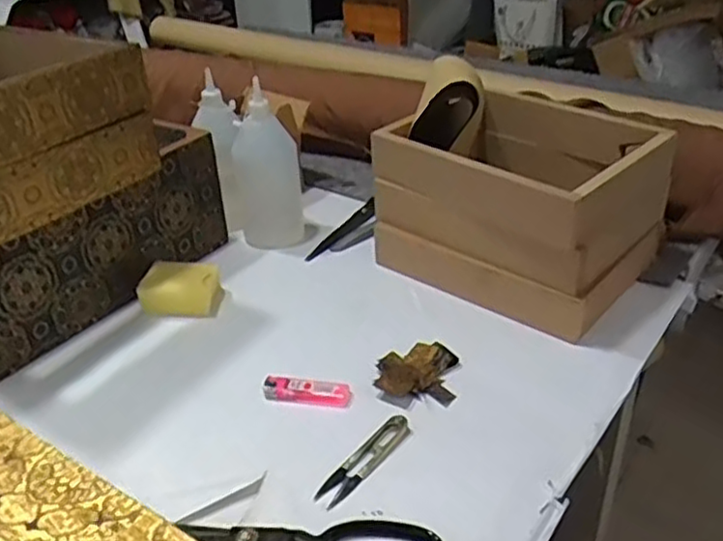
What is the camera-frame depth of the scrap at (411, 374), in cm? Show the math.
Opposite edges: (376, 364), (459, 364)
Physical size across the line of sight: about 7.6 cm
Size in pixels = 459 - 376 = 83 px
Focal length: about 700 px
Distance = focal length * physical size / size in pixels = 700 * 7.6 / 83 = 64.1 cm
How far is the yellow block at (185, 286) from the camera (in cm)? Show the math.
Opposite edges: (136, 288), (224, 291)
Physical size across the line of sight: about 9.5 cm
Size in pixels = sqrt((224 - 136)^2 + (291 - 288)^2) = 88 px
Distance = focal length * physical size / size in pixels = 700 * 9.5 / 88 = 75.6 cm
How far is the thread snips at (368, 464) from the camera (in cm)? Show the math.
Opposite edges: (317, 500), (402, 415)
Physical size across the line of sight: about 9.6 cm
Size in pixels = sqrt((402 - 317)^2 + (500 - 415)^2) = 120 px
Distance = focal length * physical size / size in pixels = 700 * 9.6 / 120 = 56.0 cm
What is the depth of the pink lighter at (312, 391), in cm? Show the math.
Opposite edges: (262, 387), (352, 397)
Physical size across the line of sight: about 8.1 cm
Size in pixels = sqrt((352 - 262)^2 + (397 - 387)^2) = 91 px
Distance = focal length * physical size / size in pixels = 700 * 8.1 / 91 = 62.3 cm
